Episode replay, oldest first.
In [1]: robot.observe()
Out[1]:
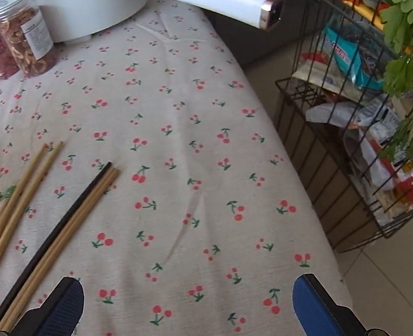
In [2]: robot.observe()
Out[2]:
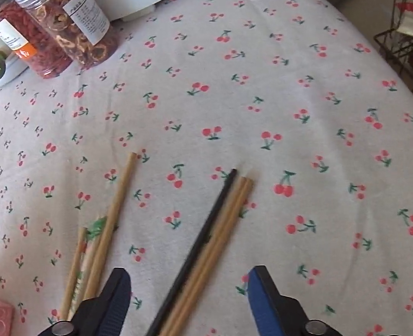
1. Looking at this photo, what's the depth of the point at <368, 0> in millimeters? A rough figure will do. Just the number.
641
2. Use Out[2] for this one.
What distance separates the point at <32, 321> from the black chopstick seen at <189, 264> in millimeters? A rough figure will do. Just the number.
150
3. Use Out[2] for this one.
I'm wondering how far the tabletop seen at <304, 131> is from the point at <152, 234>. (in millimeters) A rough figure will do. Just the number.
129
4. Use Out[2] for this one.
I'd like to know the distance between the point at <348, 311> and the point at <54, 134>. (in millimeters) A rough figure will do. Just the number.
290
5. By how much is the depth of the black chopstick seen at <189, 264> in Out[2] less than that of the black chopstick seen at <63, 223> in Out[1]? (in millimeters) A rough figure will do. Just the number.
45
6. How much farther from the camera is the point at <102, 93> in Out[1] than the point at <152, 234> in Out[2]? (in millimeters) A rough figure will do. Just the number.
114
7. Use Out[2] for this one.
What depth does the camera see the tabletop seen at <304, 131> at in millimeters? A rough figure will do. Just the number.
192
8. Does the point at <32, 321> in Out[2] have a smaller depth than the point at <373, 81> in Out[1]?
Yes.
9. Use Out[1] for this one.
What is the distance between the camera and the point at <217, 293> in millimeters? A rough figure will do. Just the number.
190
